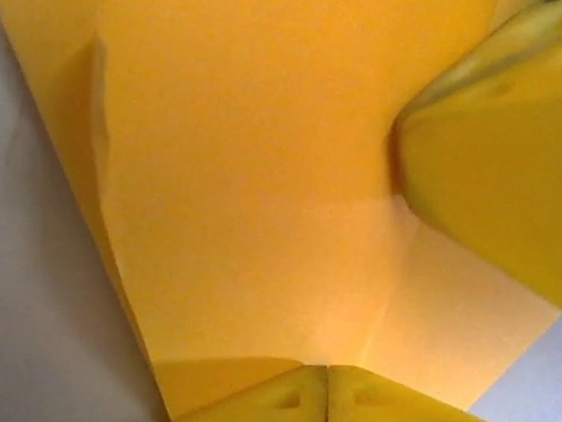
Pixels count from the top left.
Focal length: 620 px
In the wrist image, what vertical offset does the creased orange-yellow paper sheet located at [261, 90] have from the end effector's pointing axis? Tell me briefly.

Roughly 4.7 cm up.

